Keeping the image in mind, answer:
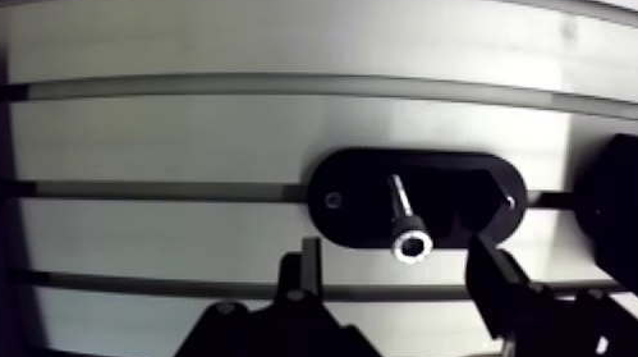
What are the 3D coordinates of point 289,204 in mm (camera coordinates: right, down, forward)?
(-14, 12, 226)

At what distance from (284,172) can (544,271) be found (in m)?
0.15

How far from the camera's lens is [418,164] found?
0.21 m

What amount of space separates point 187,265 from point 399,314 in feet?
0.36

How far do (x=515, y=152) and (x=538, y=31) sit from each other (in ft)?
0.20

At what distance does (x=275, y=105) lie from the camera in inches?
8.54

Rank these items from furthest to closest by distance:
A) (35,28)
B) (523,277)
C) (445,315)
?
(445,315) → (35,28) → (523,277)

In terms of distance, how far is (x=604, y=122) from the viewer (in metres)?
0.22

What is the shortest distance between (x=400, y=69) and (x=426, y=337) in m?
0.14

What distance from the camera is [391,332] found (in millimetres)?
242

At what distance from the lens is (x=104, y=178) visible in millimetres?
221

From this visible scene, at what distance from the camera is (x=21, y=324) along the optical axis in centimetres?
23.2

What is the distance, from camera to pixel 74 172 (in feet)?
0.72

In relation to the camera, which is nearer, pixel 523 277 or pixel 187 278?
pixel 523 277

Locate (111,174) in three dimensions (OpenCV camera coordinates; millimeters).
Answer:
(-99, -3, 221)

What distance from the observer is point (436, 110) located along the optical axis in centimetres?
22.0

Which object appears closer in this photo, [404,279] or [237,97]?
[237,97]
